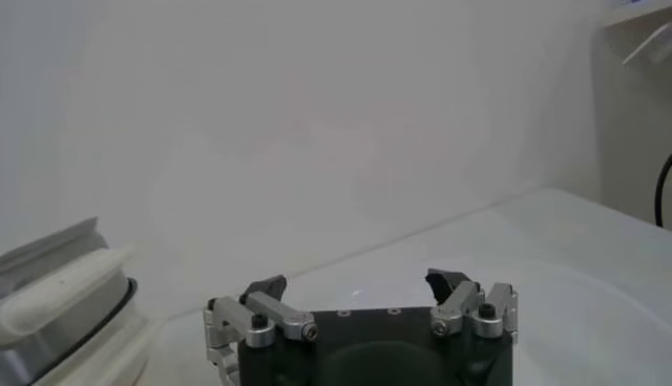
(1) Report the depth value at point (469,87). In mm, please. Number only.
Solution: 488
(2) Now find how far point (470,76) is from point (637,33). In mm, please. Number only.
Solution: 201
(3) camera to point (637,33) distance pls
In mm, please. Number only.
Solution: 432
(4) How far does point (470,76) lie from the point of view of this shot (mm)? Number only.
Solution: 483
